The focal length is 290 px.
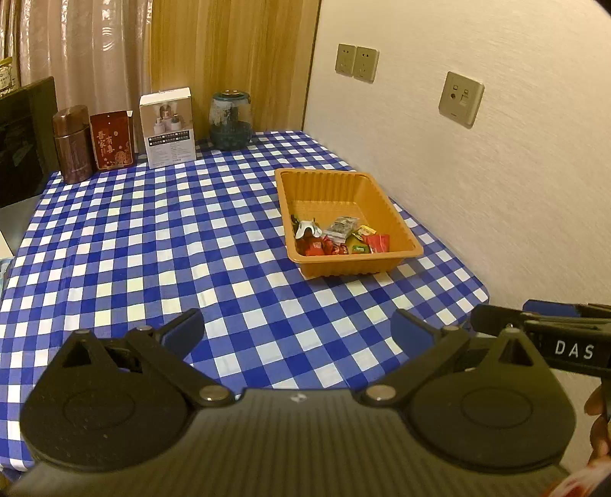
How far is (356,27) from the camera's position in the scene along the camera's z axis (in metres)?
0.593

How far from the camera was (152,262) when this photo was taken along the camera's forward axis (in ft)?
1.411

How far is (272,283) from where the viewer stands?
16.83 inches

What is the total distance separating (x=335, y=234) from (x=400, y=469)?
18.15 inches

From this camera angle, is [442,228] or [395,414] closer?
[395,414]

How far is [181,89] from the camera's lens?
2.083 feet

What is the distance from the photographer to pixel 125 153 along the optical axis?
0.635m

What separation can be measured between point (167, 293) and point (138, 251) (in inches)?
4.63

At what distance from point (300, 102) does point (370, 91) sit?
0.332 meters

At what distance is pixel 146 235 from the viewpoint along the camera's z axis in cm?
47.8

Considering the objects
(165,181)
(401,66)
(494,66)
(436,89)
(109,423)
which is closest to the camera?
(109,423)

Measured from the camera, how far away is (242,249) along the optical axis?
18.82 inches

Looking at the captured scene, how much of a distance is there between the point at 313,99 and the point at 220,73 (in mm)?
320

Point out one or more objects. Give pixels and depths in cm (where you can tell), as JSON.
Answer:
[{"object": "glass jar", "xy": [231, 121]}, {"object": "red tin", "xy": [113, 140], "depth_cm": 59.4}, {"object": "brown canister", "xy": [73, 145], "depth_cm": 53.0}, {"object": "white box", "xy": [168, 128], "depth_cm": 62.5}, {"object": "orange plastic tray", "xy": [395, 216], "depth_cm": 49.0}]

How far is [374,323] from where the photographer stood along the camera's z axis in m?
0.386

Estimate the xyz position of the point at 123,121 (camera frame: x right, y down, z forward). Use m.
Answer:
(-0.439, -0.305, 0.579)

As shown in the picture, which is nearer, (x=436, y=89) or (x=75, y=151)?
(x=436, y=89)

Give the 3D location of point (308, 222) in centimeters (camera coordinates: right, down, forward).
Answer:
(1.9, -3.3, 48.7)
